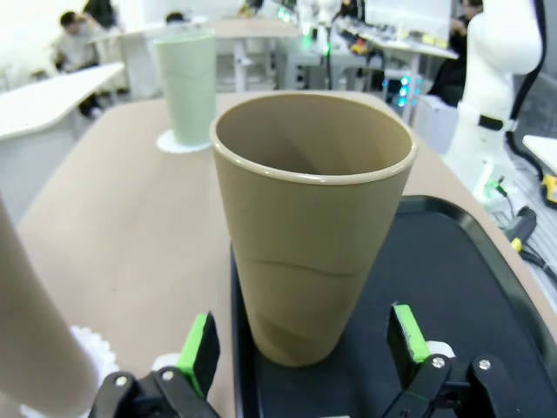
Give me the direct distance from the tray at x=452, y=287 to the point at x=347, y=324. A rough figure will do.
Somewhere around 11 centimeters.

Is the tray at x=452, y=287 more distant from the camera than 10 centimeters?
yep

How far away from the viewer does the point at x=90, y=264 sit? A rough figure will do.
27 centimeters or so.

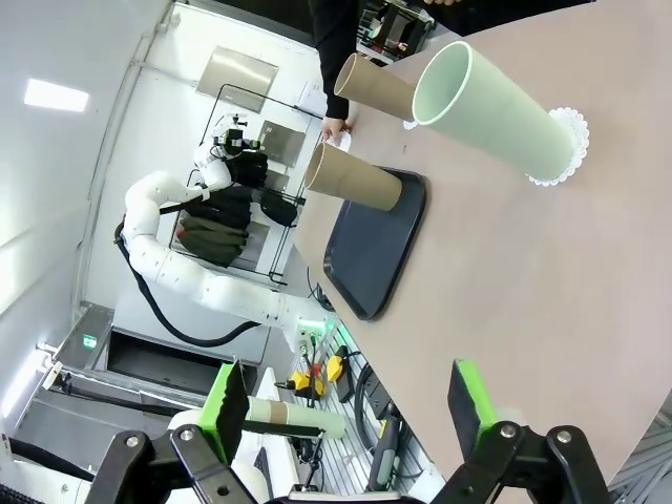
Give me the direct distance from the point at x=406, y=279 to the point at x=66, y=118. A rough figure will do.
Somewhere around 318 centimeters.

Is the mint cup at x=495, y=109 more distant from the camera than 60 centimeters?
nope

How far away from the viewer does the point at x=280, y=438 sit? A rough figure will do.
112 centimeters or so.

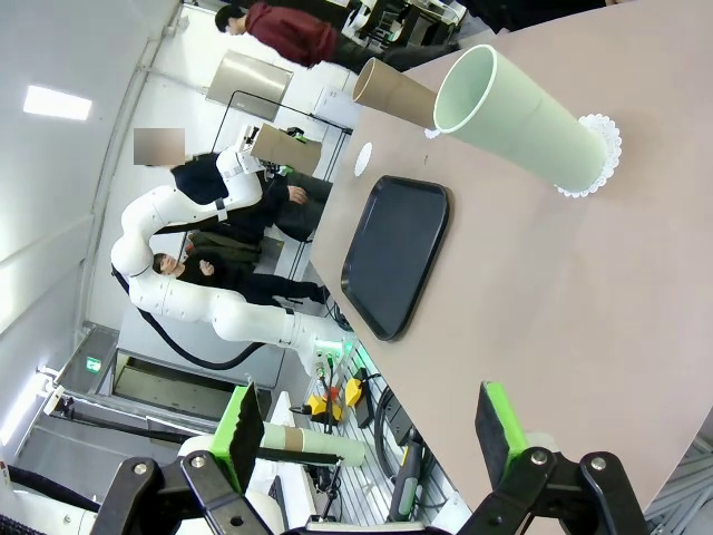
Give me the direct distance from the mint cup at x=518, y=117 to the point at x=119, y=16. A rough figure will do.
Somewhere around 355 centimeters.

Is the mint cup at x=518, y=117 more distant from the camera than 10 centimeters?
yep

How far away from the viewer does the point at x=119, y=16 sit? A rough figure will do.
237 centimeters or so.

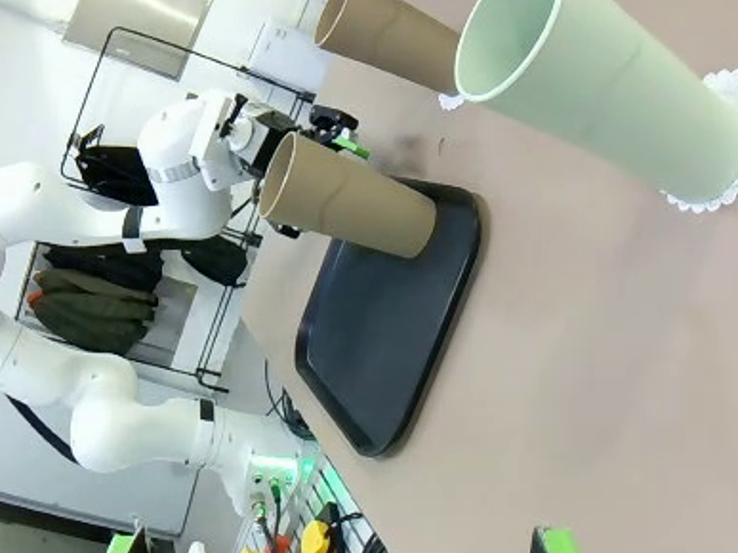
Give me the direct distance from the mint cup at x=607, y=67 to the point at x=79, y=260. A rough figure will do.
Somewhere around 404 centimeters.

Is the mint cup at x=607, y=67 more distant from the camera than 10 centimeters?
yep

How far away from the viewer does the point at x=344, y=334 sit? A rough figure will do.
79 centimeters or so.

